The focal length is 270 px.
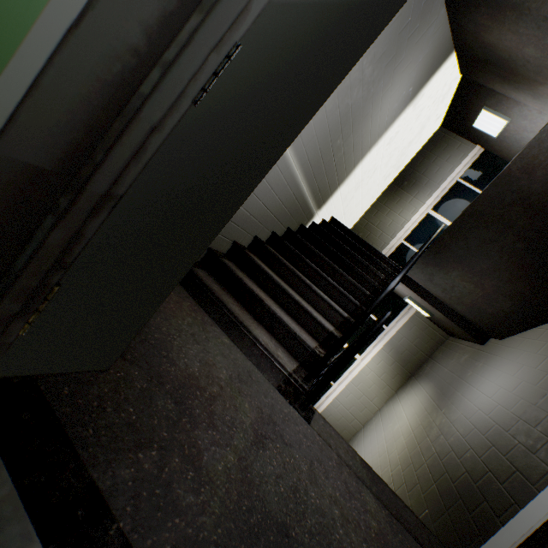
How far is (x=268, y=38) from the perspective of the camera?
0.69 meters

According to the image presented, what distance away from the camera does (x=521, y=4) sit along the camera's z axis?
7.22 ft

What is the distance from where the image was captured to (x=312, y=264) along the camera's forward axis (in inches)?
126

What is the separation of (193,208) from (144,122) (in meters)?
0.31

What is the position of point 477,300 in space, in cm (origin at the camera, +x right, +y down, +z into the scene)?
(270, 36, 364)

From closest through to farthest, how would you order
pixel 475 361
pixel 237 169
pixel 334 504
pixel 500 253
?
1. pixel 237 169
2. pixel 334 504
3. pixel 500 253
4. pixel 475 361

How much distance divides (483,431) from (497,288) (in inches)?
64.8

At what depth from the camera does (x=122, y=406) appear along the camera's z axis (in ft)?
3.26

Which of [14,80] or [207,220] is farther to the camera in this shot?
[207,220]

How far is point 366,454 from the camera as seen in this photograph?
4586 millimetres

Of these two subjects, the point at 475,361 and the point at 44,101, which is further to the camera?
the point at 475,361

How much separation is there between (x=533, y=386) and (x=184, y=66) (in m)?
3.62

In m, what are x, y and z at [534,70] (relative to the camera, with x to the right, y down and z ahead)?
(2.97, -2.32, 3.12)

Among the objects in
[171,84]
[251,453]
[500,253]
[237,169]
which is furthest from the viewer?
[500,253]

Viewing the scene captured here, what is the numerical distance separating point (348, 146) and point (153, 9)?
3306 mm

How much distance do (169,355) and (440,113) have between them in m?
6.69

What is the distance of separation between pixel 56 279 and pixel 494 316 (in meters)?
4.53

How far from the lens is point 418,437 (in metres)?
3.59

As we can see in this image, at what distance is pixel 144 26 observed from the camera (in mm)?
489

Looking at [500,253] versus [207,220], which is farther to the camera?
[500,253]

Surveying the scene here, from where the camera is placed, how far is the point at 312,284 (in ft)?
9.88

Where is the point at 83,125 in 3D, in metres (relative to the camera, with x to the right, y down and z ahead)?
(-0.36, -0.28, 0.52)

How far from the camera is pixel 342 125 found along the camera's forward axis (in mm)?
2941
